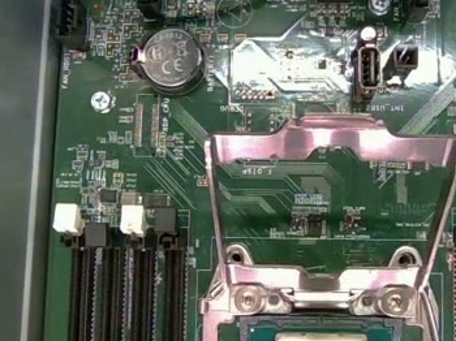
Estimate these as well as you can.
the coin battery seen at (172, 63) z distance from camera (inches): 6.7
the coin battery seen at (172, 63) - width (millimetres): 23
